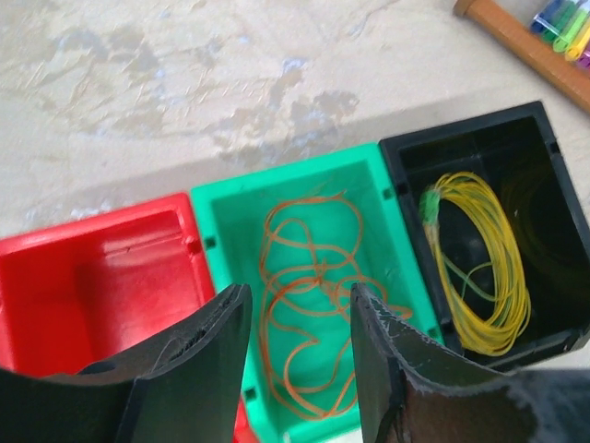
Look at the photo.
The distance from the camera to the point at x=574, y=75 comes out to 324 mm.
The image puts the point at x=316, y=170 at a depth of 245 mm.
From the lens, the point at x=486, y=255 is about 317 mm away.
